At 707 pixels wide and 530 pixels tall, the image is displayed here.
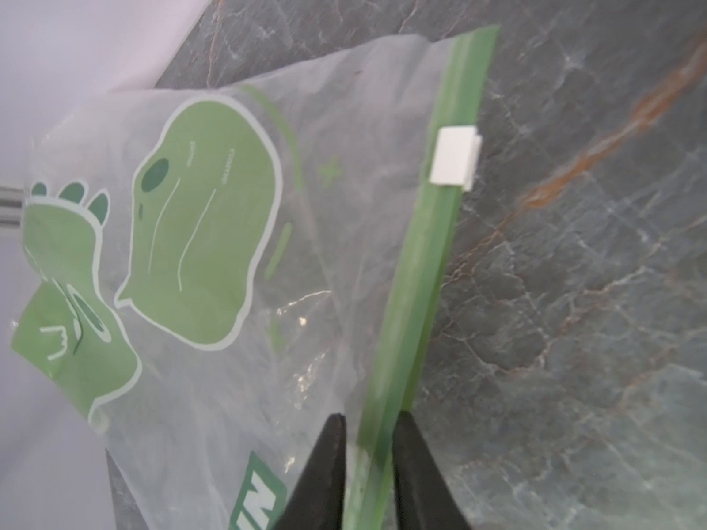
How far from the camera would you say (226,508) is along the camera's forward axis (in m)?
0.18

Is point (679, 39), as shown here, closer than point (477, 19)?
Yes

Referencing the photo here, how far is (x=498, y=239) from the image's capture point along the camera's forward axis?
4.01 inches

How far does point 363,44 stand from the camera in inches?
5.03

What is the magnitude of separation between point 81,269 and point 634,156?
290 millimetres

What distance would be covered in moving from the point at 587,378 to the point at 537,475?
0.04 metres

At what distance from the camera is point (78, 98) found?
276mm

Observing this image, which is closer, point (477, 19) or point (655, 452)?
point (655, 452)

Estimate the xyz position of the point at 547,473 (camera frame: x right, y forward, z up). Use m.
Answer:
(0.063, 0.095, -0.063)

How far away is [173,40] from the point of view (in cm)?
21.5

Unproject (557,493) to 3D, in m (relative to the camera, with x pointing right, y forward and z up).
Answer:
(0.065, 0.094, -0.068)

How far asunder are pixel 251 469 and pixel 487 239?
0.556 feet

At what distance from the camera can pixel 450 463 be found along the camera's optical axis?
0.11 m

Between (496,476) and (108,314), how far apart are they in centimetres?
23.8

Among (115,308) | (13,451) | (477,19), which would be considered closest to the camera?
(477,19)

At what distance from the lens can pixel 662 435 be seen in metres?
0.08

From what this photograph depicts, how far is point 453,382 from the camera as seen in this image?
4.38 inches
